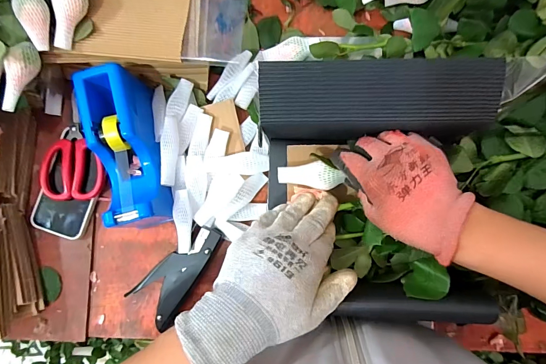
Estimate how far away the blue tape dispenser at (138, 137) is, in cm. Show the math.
Edge pixels: (107, 63), (139, 226)
True span: about 21.2 cm
Span in pixels = sqrt((139 - 107)^2 + (226 - 63)^2) = 166 px
Focal length: about 320 px
Depth = focal length * true span / span in pixels = 320 * 21.2 / 166 = 40.9 cm
